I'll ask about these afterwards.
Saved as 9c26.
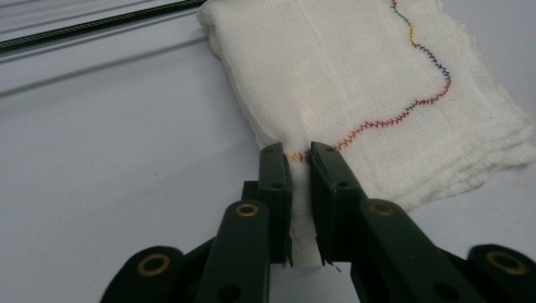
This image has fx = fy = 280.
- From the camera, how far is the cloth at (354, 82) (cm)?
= 12.2
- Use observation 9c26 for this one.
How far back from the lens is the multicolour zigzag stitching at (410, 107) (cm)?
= 12.4
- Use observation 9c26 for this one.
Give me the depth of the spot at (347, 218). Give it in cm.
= 7.3
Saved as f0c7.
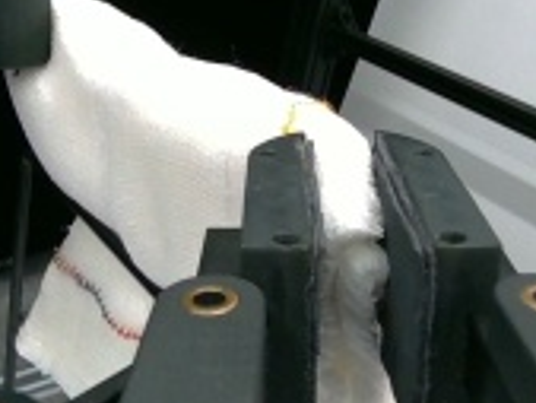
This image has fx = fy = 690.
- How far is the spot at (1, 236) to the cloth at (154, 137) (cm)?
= 147.2
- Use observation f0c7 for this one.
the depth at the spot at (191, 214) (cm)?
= 14.4
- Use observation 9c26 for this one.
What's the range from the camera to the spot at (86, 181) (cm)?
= 10.8
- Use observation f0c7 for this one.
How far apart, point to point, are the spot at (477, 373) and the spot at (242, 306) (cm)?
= 2.9
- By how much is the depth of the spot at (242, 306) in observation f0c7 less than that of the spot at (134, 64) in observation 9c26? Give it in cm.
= 6.6
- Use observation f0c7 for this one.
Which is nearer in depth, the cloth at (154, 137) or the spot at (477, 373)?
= spot at (477, 373)
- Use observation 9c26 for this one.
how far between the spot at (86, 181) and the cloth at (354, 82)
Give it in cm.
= 11.9
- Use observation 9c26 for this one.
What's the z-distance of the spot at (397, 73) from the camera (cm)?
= 13.4
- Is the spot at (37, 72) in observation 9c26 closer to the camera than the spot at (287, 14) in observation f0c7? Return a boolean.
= True
